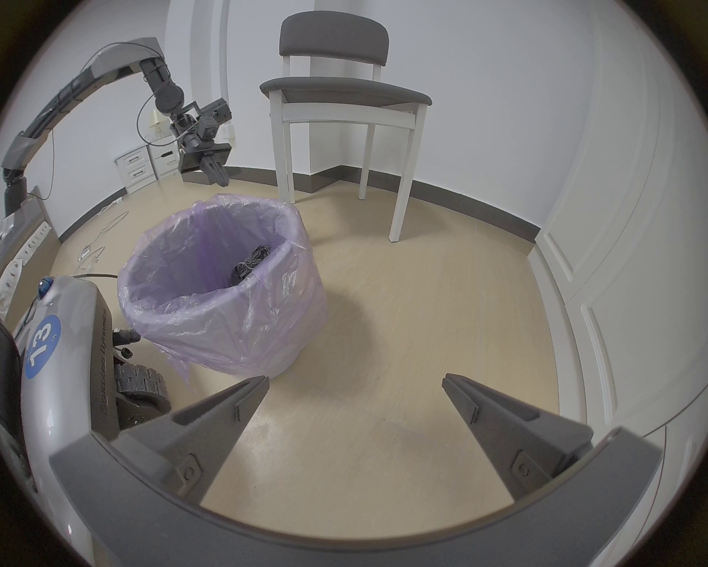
### The point at (x=291, y=429): less than 40 cm from camera? Answer yes or no.
yes

### What is the depth value of the point at (x=428, y=121)? [cm]
Roughly 68.2 cm.

### Guess how far the point at (x=503, y=246) is from the lens. [cm]
The depth is 69.4 cm.

### When you look at this picture and think about how far things are from the camera, which would you say is nearer, the point at (x=266, y=209) or the point at (x=368, y=304)?
The point at (x=266, y=209) is closer.

### Could you check which is nearer to the camera, the point at (x=208, y=330) or the point at (x=364, y=365)?
The nearer one is the point at (x=208, y=330).

### For the log: distance between the point at (x=428, y=121) and the point at (x=503, y=246)? [cm]
My estimate is 66.4 cm.

### Work out how far the point at (x=266, y=209) is from the point at (x=291, y=429). [cm]
~33.9 cm

